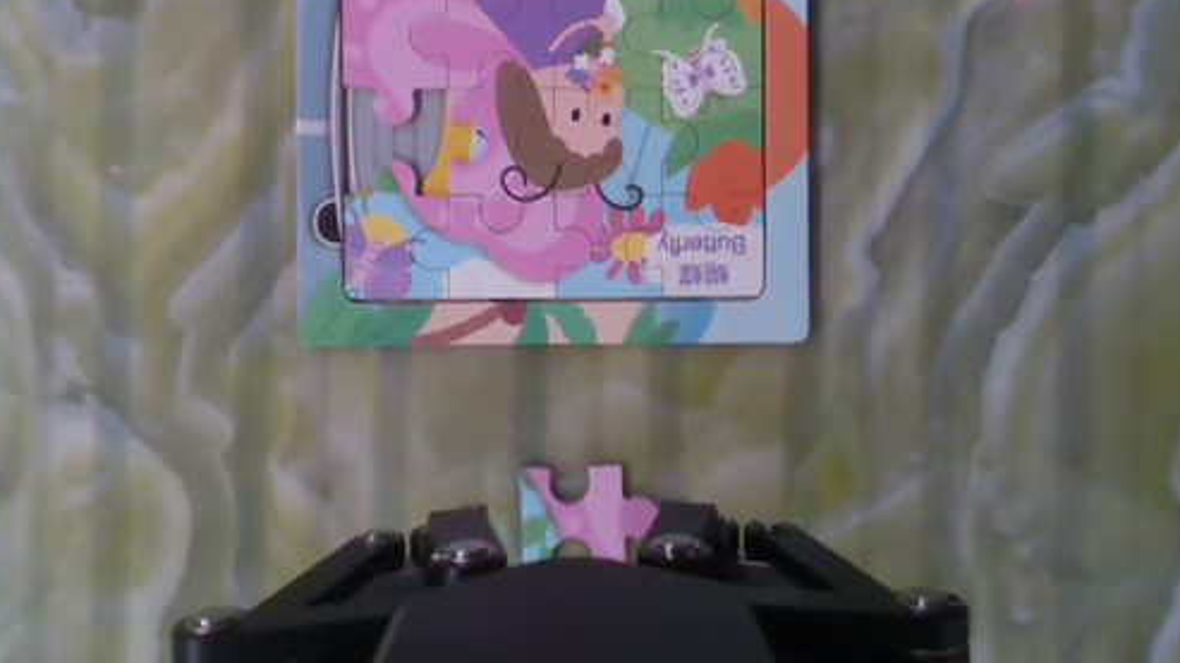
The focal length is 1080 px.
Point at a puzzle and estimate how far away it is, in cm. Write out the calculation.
Position in the image: (554, 5)
Endpoints: (300, 88), (805, 88)
Size in pixels = 805 − 300 = 505 px
Physical size ≈ 14.5 cm
Distance = focal length × physical size ÷ size in pixels = 1080 × 14.5 ÷ 505 = 31.0 cm
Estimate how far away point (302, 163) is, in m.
0.309
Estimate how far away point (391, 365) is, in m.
0.313
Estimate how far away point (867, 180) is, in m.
0.317
